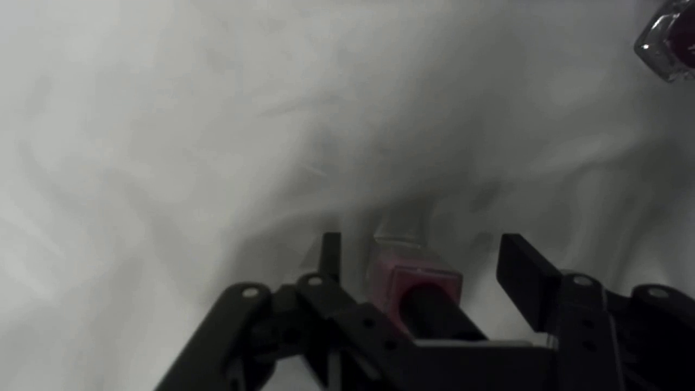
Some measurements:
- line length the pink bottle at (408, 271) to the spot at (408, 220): 0.047 metres
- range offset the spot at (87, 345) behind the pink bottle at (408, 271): 0.036 metres
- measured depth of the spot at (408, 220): 0.176 metres
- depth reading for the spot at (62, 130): 0.158 metres
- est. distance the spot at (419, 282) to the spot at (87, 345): 0.142 metres
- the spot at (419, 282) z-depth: 0.131 metres
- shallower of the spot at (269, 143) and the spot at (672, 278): The spot at (269, 143)
